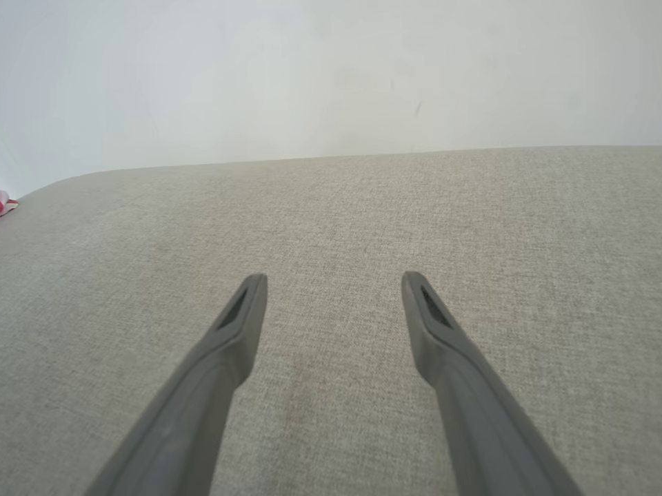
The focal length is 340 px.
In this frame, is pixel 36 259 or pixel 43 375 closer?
pixel 43 375

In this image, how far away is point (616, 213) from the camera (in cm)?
17.5

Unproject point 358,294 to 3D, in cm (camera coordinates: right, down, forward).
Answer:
(1.3, 2.2, 16.1)

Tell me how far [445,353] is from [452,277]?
0.287ft

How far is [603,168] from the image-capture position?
0.220m

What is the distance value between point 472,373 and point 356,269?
10.9cm

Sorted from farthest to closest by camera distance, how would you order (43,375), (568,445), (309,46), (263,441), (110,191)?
(309,46) → (110,191) → (43,375) → (263,441) → (568,445)

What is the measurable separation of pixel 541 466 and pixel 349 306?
10.9 cm

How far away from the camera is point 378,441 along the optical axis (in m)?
0.107

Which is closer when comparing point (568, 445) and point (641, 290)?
point (568, 445)

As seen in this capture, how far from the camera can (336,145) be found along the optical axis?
533 mm

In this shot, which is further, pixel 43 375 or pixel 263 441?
pixel 43 375

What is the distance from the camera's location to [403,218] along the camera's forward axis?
0.209m

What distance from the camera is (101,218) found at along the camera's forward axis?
12.02 inches

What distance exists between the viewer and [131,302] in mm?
193

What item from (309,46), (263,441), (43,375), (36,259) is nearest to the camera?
(263,441)

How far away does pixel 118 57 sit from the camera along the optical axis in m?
0.577

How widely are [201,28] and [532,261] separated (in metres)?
0.547

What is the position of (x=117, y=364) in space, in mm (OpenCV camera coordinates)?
(-101, 55, 159)

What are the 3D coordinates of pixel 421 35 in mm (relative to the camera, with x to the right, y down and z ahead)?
(108, -253, 412)

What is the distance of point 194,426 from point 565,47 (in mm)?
486

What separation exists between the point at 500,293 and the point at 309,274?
9.4cm

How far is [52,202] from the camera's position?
38.1cm
